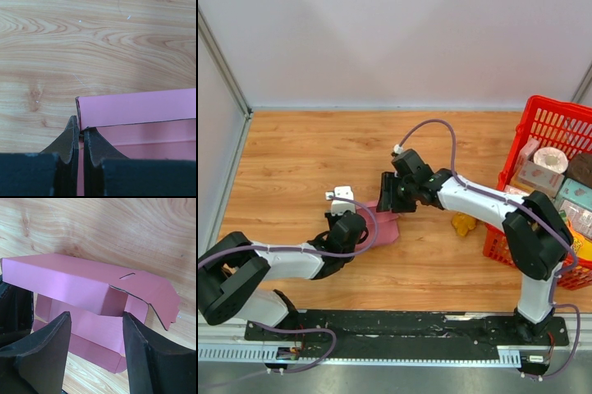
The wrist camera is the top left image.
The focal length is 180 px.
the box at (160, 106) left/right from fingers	5 centimetres right
